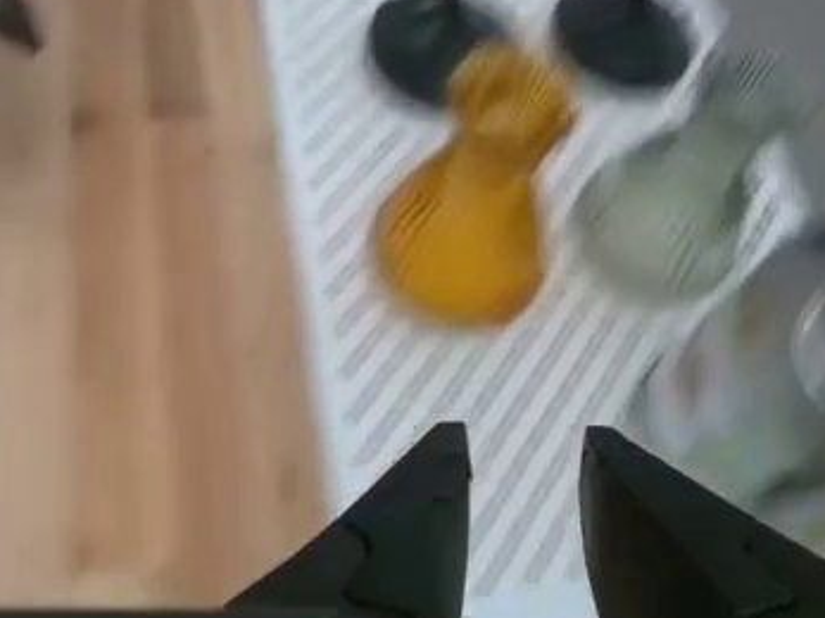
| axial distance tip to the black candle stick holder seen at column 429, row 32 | 26.3 centimeters |
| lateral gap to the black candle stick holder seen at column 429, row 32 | 2.3 centimeters left |
